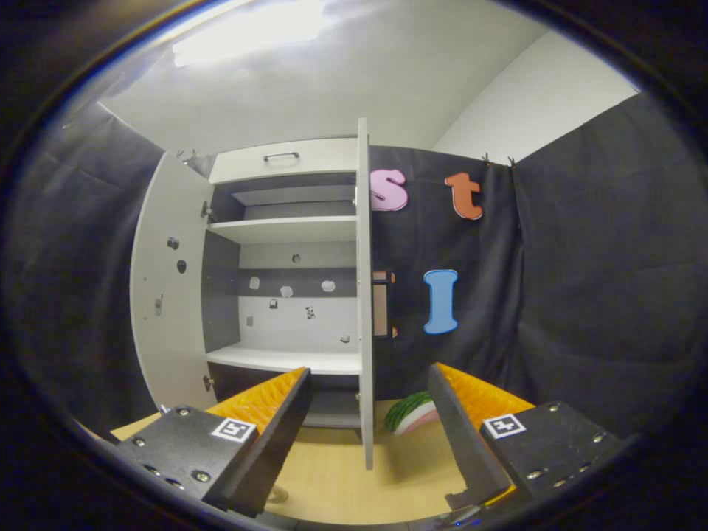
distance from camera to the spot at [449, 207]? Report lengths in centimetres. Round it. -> 99cm or so.
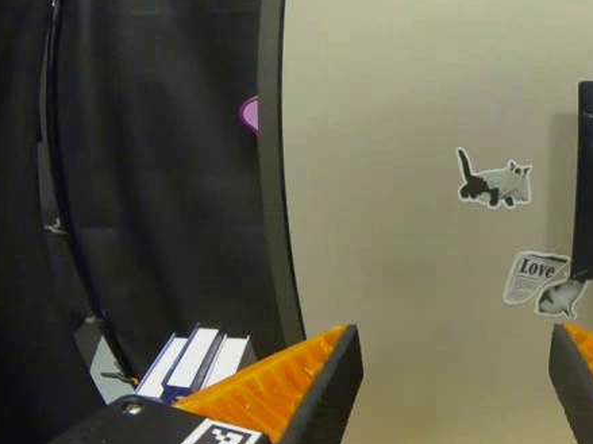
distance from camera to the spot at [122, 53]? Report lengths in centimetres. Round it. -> 62cm or so.
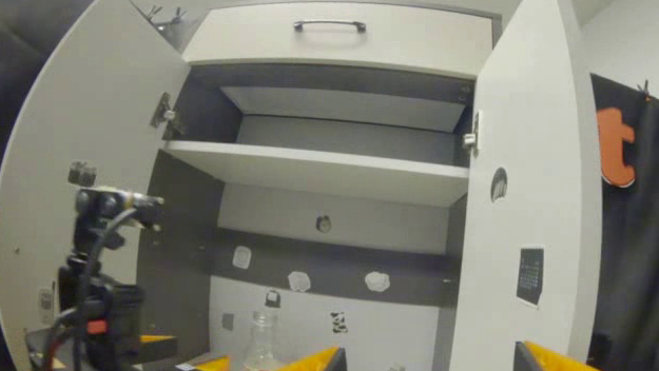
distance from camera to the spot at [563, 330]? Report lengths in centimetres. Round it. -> 13cm or so.
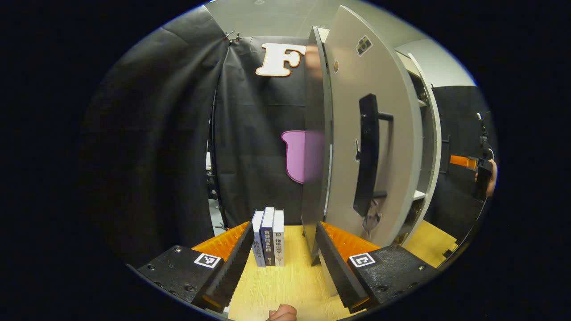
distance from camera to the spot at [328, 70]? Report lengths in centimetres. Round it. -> 30cm or so.
